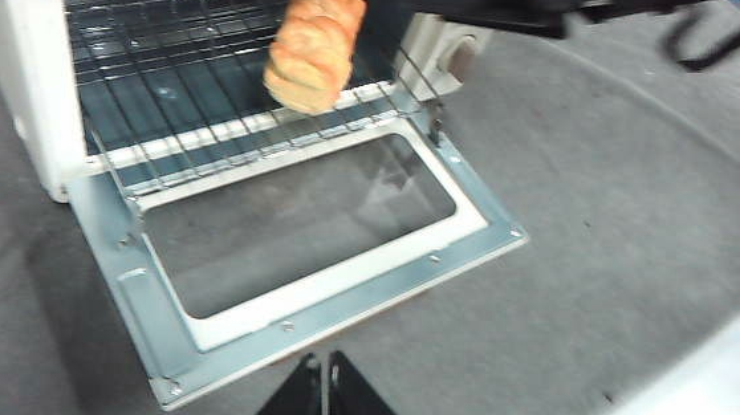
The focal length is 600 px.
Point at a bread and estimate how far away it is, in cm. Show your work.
Location: (308, 69)
Endpoints: (278, 35), (350, 59)
Apparent size = √((350 − 278)² + (59 − 35)²) = 76 px
Physical size ≈ 5.2 cm
Distance from the camera = focal length × physical size / apparent size = 600 × 5.2 / 76 = 41.1 cm
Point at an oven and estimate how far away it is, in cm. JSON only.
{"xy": [252, 226], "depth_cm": 45.5}
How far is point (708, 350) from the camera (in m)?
0.493
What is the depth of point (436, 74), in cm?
52.3
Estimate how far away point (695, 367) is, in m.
0.481
